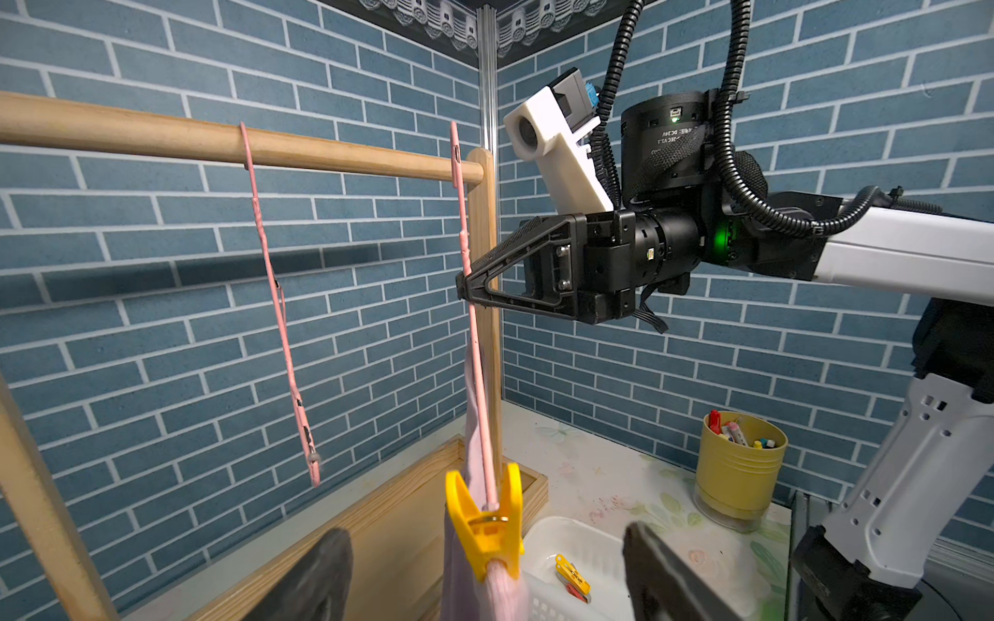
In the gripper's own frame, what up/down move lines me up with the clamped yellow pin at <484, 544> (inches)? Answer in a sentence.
For the arm to point straight at the clamped yellow pin at <484, 544>, its up/down shift in the gripper's frame is 2.0 in down.
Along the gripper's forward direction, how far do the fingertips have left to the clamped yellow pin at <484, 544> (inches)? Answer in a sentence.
Counting only the direction the gripper points, the clamped yellow pin at <484, 544> is ahead of the jaw tips by 1.2 in.
